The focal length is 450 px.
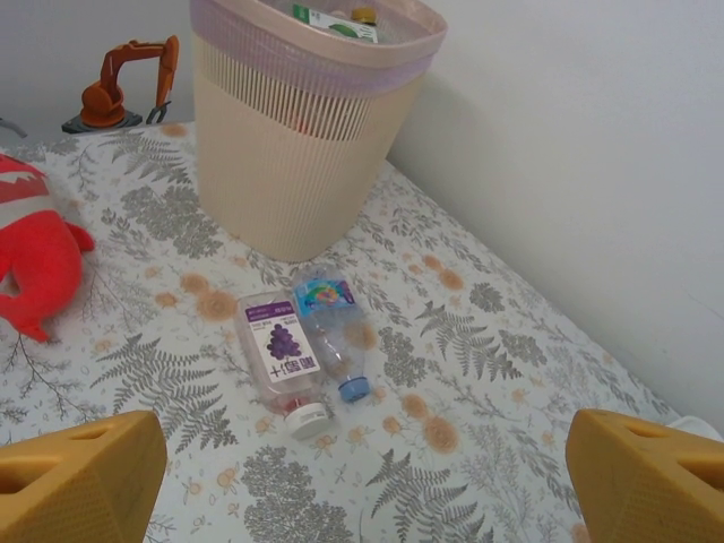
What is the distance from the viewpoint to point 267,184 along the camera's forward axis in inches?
20.16

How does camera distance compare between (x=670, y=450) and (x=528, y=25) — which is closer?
(x=670, y=450)

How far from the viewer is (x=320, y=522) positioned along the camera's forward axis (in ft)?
1.29

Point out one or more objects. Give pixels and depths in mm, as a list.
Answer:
- grape-label bottle (279, 353): 453 mm
- bin (289, 147): 467 mm
- blue-capped bottle (332, 336): 493 mm
- bench (474, 373): 562 mm

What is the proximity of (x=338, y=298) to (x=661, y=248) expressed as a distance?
0.46 metres

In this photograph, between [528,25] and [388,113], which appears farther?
[528,25]

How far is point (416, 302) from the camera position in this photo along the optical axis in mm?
619

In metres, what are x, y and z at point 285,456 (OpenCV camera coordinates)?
(-0.074, 0.178, 0.425)

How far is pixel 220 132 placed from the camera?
500mm

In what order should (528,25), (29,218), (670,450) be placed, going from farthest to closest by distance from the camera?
(528,25) > (29,218) > (670,450)

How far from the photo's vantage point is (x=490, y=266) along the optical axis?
28.65 inches

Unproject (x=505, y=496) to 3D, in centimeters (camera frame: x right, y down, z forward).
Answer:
(14.8, 23.6, 46.3)

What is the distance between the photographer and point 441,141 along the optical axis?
820 millimetres

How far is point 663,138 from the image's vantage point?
577mm

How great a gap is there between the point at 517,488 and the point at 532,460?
0.139 ft

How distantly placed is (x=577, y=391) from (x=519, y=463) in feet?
0.52

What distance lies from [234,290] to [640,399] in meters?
0.57

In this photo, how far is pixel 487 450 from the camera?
19.40 inches
